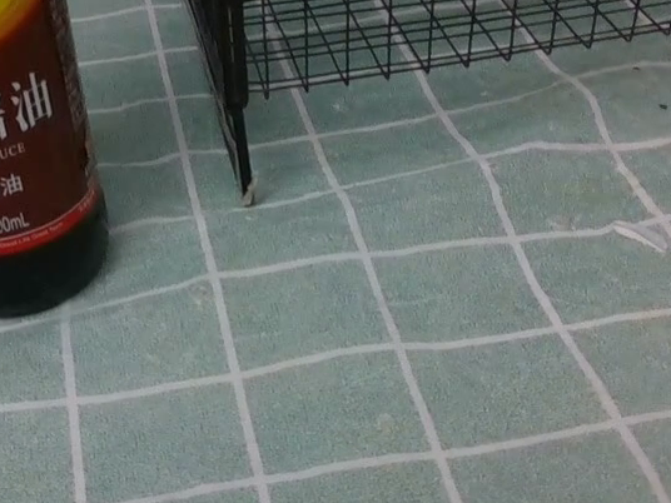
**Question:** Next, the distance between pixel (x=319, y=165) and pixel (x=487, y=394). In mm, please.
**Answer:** 118

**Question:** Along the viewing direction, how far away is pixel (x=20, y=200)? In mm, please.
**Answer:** 306

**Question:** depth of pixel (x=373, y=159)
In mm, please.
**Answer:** 398

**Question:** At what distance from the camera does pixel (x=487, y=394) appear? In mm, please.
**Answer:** 312

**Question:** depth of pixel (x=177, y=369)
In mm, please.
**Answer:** 318

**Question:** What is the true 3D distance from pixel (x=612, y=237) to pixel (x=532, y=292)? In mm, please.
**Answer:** 37

